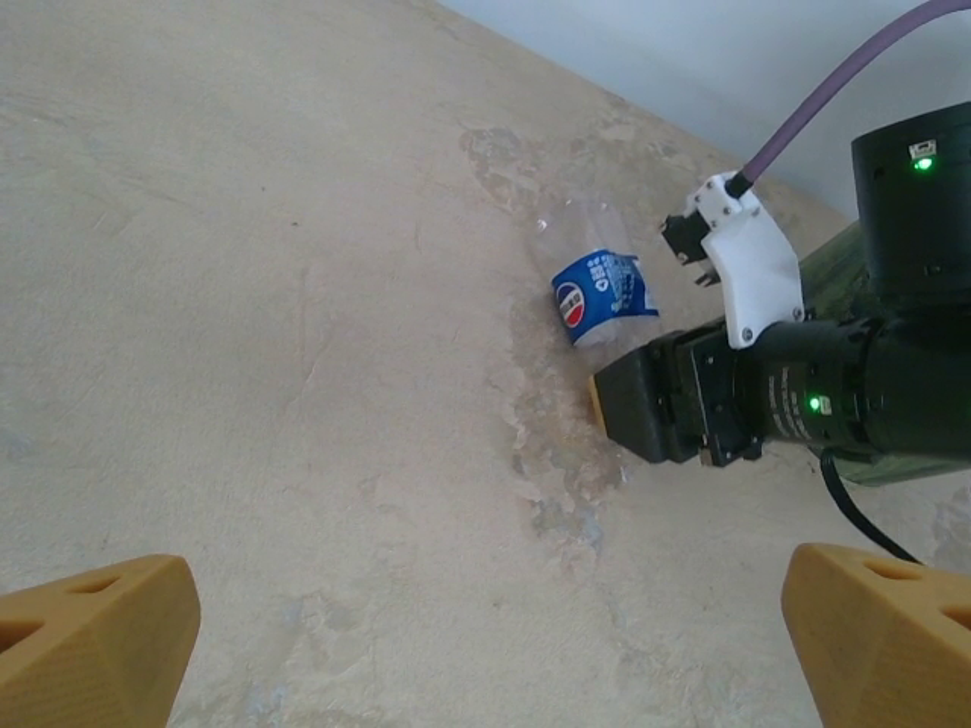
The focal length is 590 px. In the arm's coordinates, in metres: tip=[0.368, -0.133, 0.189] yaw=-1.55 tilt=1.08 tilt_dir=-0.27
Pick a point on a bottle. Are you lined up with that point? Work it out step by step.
Bottle: at (587, 273)
Going straight down, the gripper lands at: (266, 656)
Offset right in the picture: about 0.134 m
Offset up in the picture: about 0.204 m
Picture right, in the arm's axes = (cos(yaw), sin(yaw)) = (cos(-1.55), sin(-1.55)) = (0.021, -1.000)
Picture up, in the arm's axes = (-sin(yaw), cos(yaw)) = (1.000, 0.021)
Move = offset right * picture right + offset up * picture up = 0.134 * (0.021, -1.000) + 0.204 * (1.000, 0.021) = (0.207, -0.130) m
New position = tip + move = (0.368, -0.133) + (0.207, -0.130) = (0.575, -0.263) m
Distance to move = sqrt(0.207^2 + (-0.130)^2) = 0.244 m
Lined up (within 0.02 m)? 0.244 >= 0.02, so no
